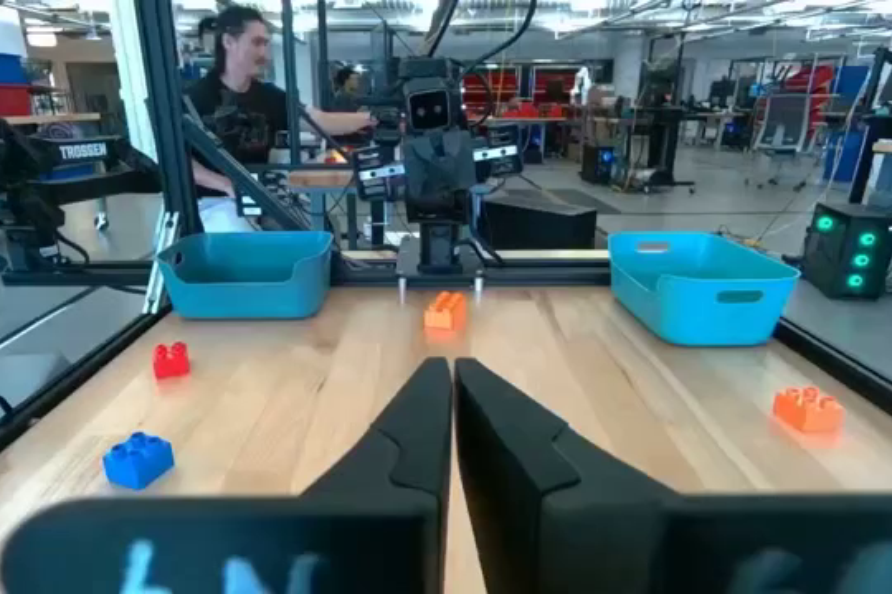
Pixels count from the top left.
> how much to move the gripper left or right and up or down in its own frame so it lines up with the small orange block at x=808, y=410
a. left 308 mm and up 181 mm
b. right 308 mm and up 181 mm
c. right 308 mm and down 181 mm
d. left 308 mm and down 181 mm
c
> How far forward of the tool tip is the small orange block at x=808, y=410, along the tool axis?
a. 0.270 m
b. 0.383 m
a
